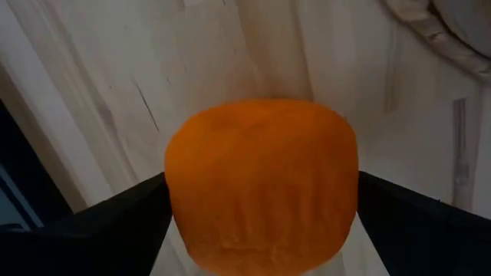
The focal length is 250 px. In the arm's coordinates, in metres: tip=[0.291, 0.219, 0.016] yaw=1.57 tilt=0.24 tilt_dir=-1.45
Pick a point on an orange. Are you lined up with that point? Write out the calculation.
Orange: pixel (261, 184)
Going straight down, the gripper lands at: (270, 183)
Gap right in the image ≈ 0.001 m
Gap up in the image ≈ 0.016 m
Image right, in the arm's axes = (cos(yaw), sin(yaw)) = (cos(1.57), sin(1.57)) = (0.001, 1.000)
Image up, in the arm's axes = (-sin(yaw), cos(yaw)) = (-1.000, 0.001)
Move = gap right × image right + gap up × image up = 0.001 × (0.001, 1.000) + 0.016 × (-1.000, 0.001) = (-0.016, 0.001) m
Goal = tip + move = (0.291, 0.219) + (-0.016, 0.001) = (0.275, 0.220) m
Length of the move = √((-0.016)² + 0.001²) = 0.016 m
Lined up (within 0.02 m)? 0.016 < 0.02, so yes
